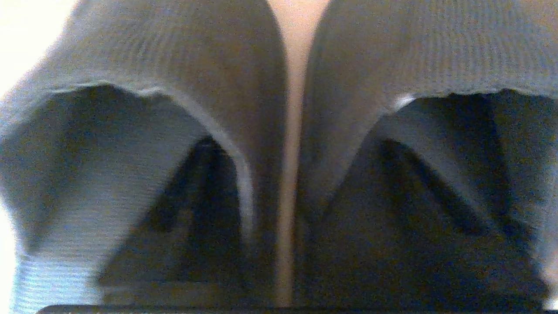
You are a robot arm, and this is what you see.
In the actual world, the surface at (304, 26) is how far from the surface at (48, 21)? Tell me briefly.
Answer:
Taking depth into account, the surface at (304, 26) and the surface at (48, 21) are 5.4 inches apart.
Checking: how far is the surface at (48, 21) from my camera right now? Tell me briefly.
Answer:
The surface at (48, 21) appears at a camera distance of 5.8 inches.
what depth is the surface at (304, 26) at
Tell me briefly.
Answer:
The surface at (304, 26) has a depth from the camera of 6.0 inches.
